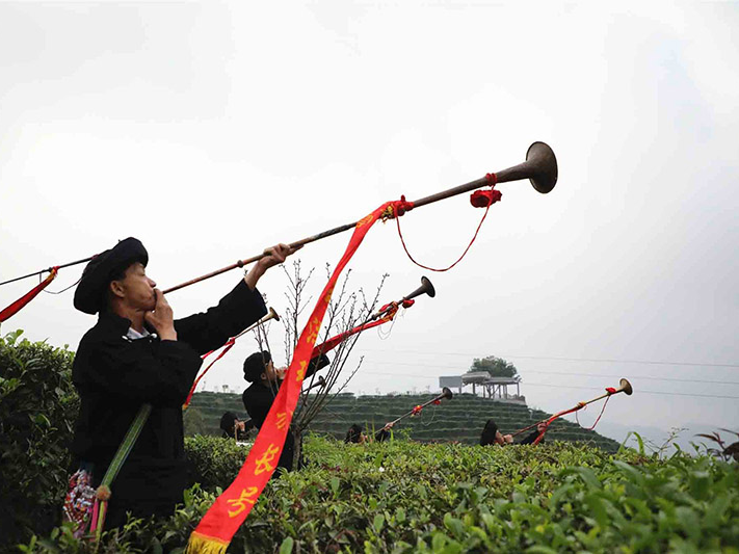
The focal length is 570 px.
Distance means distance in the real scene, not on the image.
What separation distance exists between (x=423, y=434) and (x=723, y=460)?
23101 mm

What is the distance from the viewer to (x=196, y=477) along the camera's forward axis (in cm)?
479

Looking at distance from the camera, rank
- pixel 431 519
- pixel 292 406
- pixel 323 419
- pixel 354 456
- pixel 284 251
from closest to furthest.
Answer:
pixel 431 519, pixel 292 406, pixel 284 251, pixel 354 456, pixel 323 419

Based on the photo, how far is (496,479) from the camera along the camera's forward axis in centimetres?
220

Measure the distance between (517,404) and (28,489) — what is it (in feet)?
99.8

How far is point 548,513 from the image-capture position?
1343mm

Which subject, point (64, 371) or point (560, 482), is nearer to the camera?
point (560, 482)

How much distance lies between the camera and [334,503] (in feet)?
6.27

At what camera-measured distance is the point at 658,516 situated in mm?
1190

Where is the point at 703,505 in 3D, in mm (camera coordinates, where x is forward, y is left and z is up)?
(1164, -671, -460)

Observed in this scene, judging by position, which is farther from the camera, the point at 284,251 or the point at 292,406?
the point at 284,251

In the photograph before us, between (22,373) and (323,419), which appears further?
(323,419)

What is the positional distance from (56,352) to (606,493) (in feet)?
10.2

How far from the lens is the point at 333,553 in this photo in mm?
1711

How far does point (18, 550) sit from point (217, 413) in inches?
867

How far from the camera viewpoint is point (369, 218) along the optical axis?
2.69m

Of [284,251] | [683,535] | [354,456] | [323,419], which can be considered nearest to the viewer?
[683,535]

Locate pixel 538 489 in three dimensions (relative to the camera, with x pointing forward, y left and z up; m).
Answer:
(1.89, -0.56, -0.70)

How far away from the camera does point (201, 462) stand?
4.93 m

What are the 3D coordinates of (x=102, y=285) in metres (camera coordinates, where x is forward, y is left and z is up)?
(2.30, 1.10, -0.03)

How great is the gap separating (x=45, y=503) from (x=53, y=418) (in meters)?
0.51

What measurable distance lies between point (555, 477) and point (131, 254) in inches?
72.9

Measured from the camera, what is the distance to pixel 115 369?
2.02 metres
